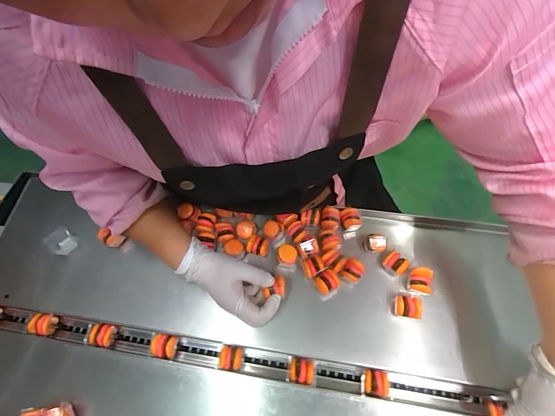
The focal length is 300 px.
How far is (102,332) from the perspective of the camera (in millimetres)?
448

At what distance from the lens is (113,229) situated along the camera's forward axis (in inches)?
16.18

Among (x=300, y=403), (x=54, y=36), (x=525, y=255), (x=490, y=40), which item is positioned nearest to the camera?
(x=54, y=36)

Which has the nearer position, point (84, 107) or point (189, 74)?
point (189, 74)

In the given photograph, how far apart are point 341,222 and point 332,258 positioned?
69 mm

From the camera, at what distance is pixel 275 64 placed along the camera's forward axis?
213 millimetres

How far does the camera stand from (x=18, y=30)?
0.198 m

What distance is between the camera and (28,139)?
1.056 ft

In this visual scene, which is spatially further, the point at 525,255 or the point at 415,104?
the point at 525,255

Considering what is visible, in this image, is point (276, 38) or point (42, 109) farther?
point (42, 109)

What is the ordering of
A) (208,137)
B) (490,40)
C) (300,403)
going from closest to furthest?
1. (490,40)
2. (208,137)
3. (300,403)

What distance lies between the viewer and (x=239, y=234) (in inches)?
19.09

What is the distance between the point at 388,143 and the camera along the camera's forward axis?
308 millimetres

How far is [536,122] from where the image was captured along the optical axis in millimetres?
258

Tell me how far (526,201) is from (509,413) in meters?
0.247

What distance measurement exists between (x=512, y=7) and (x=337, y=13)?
11.6 cm

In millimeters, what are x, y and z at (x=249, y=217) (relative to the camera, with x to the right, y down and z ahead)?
(-49, 17, 512)

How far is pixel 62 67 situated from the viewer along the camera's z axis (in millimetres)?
215

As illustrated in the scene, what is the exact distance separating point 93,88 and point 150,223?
20.4 centimetres

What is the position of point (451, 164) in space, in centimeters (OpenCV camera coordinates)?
(81.3, -20.2, 139.1)

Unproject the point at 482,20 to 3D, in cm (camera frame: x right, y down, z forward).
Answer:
(14.0, -12.8, 20.3)

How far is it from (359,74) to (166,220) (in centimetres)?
30.9

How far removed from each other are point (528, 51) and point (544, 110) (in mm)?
62
